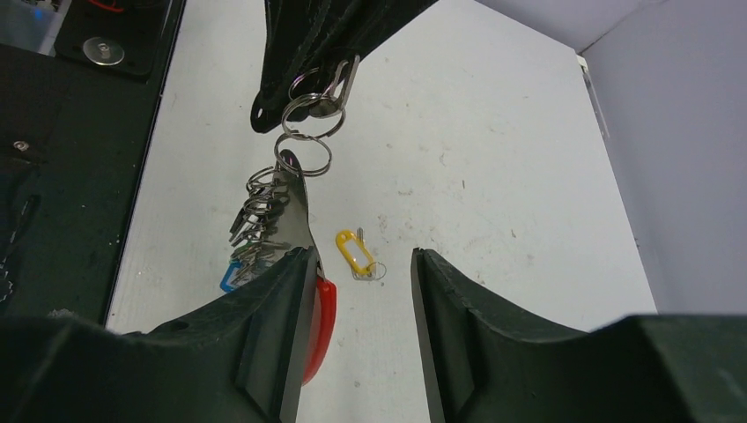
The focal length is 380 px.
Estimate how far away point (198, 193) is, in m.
0.33
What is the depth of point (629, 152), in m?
0.71
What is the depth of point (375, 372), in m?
0.34
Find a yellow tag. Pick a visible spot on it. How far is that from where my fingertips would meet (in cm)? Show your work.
Where the fingertips would meet: at (363, 258), depth ≈ 14.9 cm
Yellow tag: at (356, 255), depth ≈ 37.2 cm
Ahead = object depth - fingertip depth = 37.2 - 14.9 = 22.3 cm
Right of the fingertips ≈ -1.1 cm
Down from the fingertips ≈ 2.5 cm
Distance = √(ahead² + right² + down²) = √(22.3² + (-1.1)² + 2.5²) = 22.5 cm
